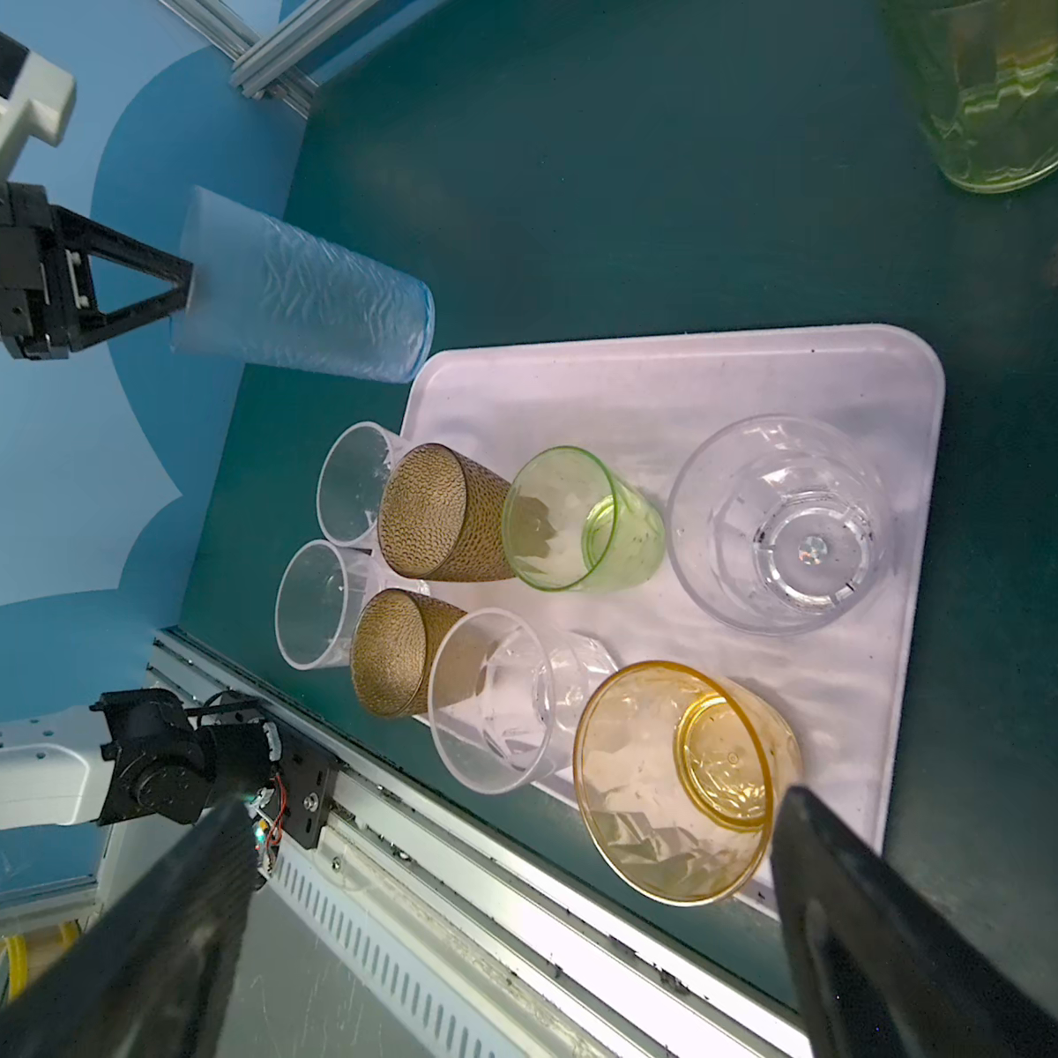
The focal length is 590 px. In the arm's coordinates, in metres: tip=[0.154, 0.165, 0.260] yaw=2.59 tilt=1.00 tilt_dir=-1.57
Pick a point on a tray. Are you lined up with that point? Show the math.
Tray: pixel (632, 398)
Where the gripper would land, going straight down: (831, 743)
Gap right in the picture ≈ -0.084 m
Gap up in the picture ≈ 0.195 m
Picture right, in the arm's axes = (cos(yaw), sin(yaw)) = (cos(2.59), sin(2.59)) = (-0.852, 0.524)
Picture up, in the arm's axes = (-sin(yaw), cos(yaw)) = (-0.524, -0.852)
Move = gap right × picture right + gap up × picture up = -0.084 × (-0.852, 0.524) + 0.195 × (-0.524, -0.852) = (-0.031, -0.210) m
Goal = tip + move = (0.154, 0.165) + (-0.031, -0.210) = (0.123, -0.045) m
Distance to move = √((-0.031)² + (-0.210)²) = 0.212 m
Lined up (within 0.02 m)? 0.212 ≥ 0.02, so no
